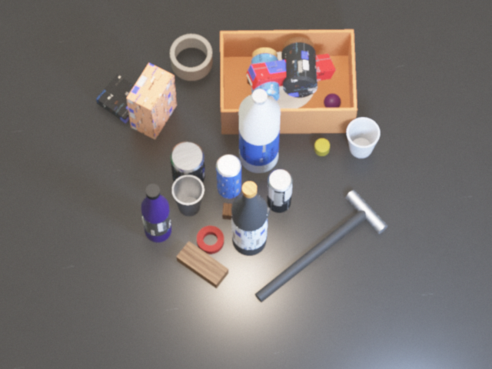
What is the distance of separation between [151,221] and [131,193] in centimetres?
18.0

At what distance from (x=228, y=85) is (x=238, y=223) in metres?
0.445

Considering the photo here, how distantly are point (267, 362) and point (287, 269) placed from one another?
0.210m

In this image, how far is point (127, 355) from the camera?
11.874ft

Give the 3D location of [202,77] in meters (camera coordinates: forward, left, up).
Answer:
(3.870, 0.100, 0.247)

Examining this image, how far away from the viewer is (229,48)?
3852mm

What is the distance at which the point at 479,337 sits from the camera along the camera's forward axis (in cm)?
363.4

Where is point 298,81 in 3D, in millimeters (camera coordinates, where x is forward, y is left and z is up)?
(3709, -116, 228)

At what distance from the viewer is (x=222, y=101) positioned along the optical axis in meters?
3.717

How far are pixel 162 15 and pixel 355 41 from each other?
455 mm

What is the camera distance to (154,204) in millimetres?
3550

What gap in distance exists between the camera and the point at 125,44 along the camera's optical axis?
3906 millimetres

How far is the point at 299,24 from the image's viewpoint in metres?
3.926

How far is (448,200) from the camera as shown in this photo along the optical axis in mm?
3757
